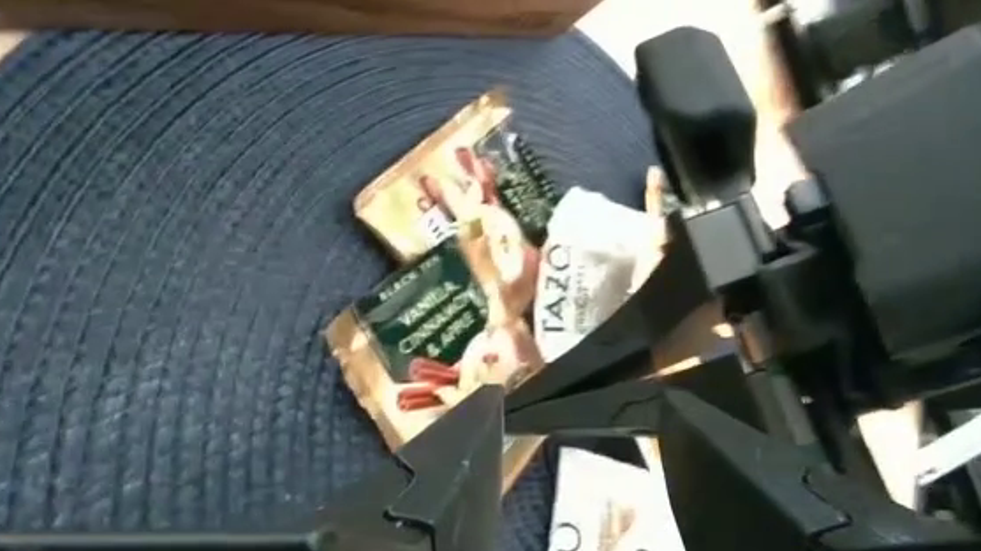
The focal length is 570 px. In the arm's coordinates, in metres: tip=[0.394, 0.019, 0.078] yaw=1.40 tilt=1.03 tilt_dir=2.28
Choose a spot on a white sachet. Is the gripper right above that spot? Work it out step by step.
White sachet: pixel (608, 543)
Going straight down, the gripper lands at: (397, 452)
Offset right in the picture ≈ 0.083 m
Offset up in the picture ≈ -0.022 m
Picture right, in the arm's axes = (cos(yaw), sin(yaw)) = (cos(1.40), sin(1.40)) = (0.170, 0.985)
Picture up, in the arm's axes = (-sin(yaw), cos(yaw)) = (-0.985, 0.170)
Move = offset right × picture right + offset up × picture up = 0.083 × (0.170, 0.985) + (-0.022) × (-0.985, 0.170) = (0.036, 0.078) m
Target = tip + move = (0.394, 0.019) + (0.036, 0.078) = (0.430, 0.097) m
Distance to move = √(0.036² + 0.078²) = 0.086 m
Lined up (within 0.02 m)? 0.086 ≥ 0.02, so no
